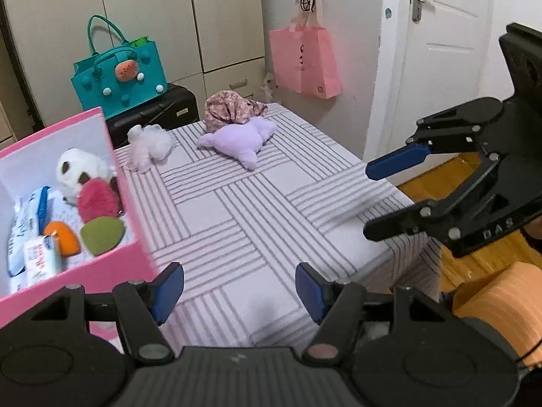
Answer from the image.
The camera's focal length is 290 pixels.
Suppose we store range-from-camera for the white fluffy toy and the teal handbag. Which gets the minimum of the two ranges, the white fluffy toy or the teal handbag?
the white fluffy toy
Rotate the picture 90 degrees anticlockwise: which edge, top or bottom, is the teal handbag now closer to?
bottom
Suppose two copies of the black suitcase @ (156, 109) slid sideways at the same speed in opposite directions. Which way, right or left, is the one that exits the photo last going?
right
